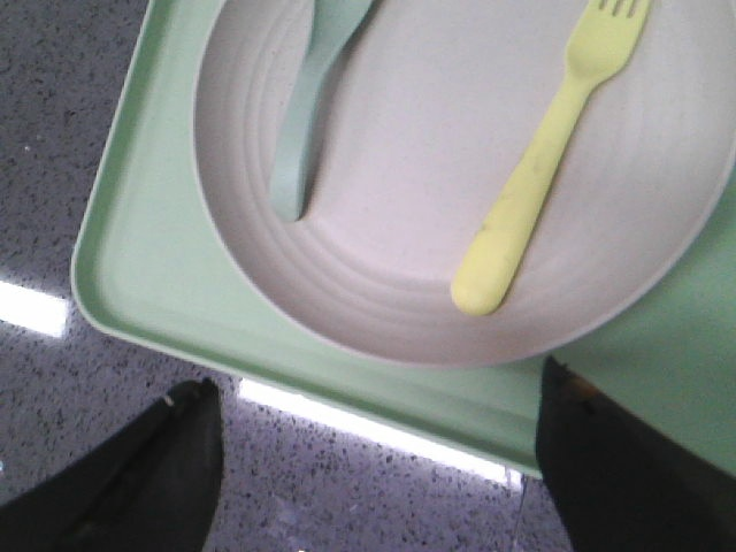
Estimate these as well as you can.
[request] If I'm looking through this camera, how far away is the tray at (151, 265) (inches)?
[reply] 11.5in.
[request] What's the z-distance of the fork at (542, 174) from the camera (inches)?
[reply] 9.3in.
[request] Could you tell me how far apart the plate at (460, 196) and the fork at (542, 174) really are (inches)?
[reply] 1.4in.
[request] Depth to the plate at (460, 196), please. (Unit: inches)
[reply] 10.0in.
[request] Give me the depth of the spot at (362, 510). (Unit: inches)
[reply] 9.9in.
